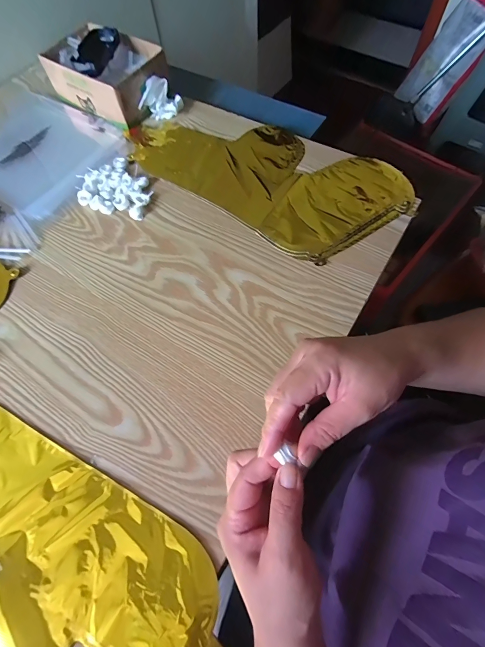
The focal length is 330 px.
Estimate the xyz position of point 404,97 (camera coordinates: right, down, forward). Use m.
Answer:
(0.995, -1.383, 1.994)

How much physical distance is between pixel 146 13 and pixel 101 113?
56.8cm

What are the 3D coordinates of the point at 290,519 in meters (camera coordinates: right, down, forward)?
(0.031, 0.124, 0.205)

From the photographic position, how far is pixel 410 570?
22.8 centimetres

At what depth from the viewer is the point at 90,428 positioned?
350 millimetres

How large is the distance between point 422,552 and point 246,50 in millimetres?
1887

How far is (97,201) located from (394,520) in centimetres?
53.3

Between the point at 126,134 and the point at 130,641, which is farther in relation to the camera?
the point at 126,134

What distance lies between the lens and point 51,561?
0.973ft

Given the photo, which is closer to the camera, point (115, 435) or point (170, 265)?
point (115, 435)

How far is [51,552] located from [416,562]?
309 mm

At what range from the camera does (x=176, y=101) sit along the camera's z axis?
22.48 inches

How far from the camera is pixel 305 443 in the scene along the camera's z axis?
0.730ft

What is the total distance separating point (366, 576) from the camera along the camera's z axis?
270mm

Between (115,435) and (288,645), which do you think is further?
(115,435)

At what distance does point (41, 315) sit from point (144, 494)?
258 millimetres

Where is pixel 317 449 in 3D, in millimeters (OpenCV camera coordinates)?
(51, 87, 224)

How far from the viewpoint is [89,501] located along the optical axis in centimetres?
31.7

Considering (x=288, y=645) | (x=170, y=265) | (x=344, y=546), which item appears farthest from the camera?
(x=170, y=265)

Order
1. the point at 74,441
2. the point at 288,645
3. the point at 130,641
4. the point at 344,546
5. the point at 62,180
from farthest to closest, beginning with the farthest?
the point at 62,180 > the point at 74,441 > the point at 344,546 > the point at 130,641 > the point at 288,645

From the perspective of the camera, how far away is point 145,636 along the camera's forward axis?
0.886 feet

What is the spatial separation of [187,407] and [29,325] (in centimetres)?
23.3

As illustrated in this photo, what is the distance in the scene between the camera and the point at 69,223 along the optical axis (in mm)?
482
